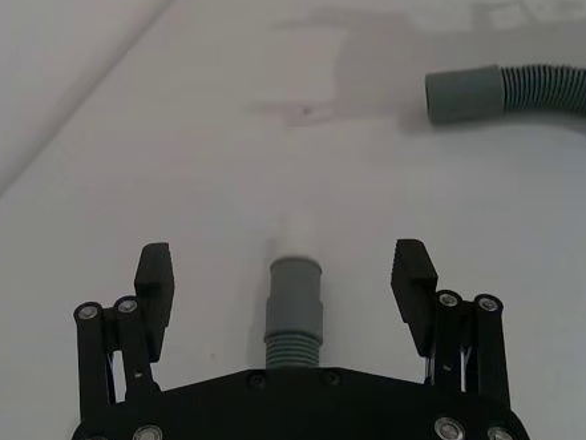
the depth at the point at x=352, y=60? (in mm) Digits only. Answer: 374
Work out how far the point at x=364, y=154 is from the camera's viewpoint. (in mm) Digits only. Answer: 317
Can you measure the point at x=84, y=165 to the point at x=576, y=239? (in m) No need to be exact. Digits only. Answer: 0.29
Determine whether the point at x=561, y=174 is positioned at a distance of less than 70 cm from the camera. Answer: Yes
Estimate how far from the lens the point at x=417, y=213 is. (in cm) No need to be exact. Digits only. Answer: 29
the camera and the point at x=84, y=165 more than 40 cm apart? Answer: No
